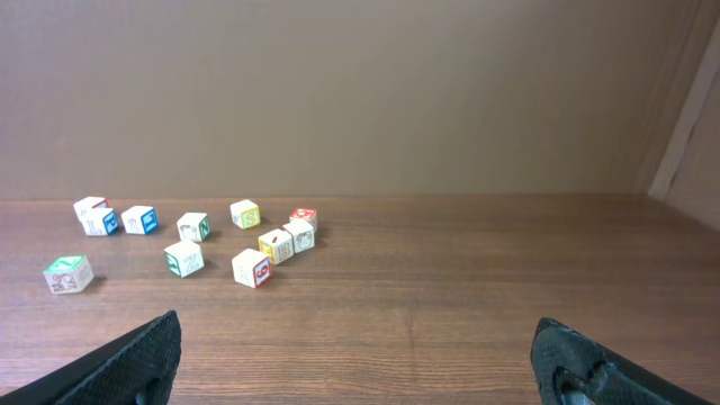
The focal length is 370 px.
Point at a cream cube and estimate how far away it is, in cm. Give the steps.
Location: (183, 253)
Edge pixels: (168, 266), (200, 250)
Size in the image = sqrt((200 - 168)^2 + (266 - 250)^2) = 36 px
Physical size: about 4.1 cm
Distance = focal length * physical size / size in the image = 370 * 4.1 / 36 = 42.1 cm
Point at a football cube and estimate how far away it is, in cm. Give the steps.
Location: (69, 273)
Edge pixels: (66, 256), (70, 292)
Size in the image = sqrt((70 - 66)^2 + (292 - 256)^2) = 36 px
Physical size: about 4.1 cm
Distance = focal length * physical size / size in the image = 370 * 4.1 / 36 = 42.1 cm
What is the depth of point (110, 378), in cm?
6.9
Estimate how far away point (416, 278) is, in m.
0.425
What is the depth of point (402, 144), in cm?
60.9
